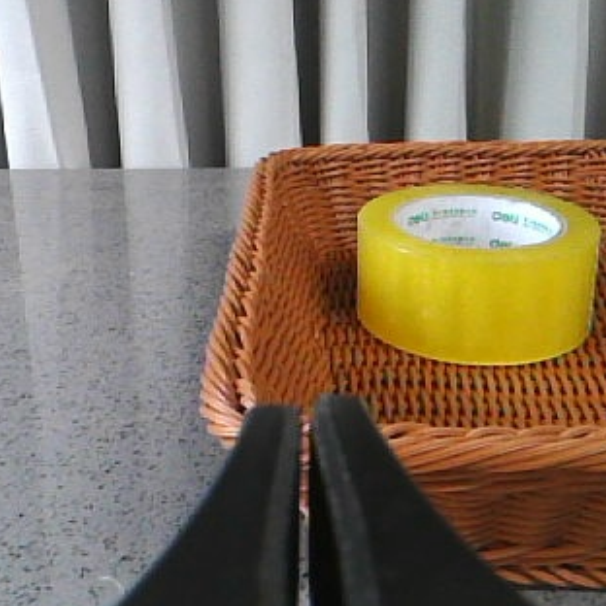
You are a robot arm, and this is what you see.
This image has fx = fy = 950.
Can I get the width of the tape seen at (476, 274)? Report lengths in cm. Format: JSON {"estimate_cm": 10.9}
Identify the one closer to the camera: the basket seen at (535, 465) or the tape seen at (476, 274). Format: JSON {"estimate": "basket"}
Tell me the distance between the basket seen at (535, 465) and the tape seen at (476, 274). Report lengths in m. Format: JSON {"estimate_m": 0.149}
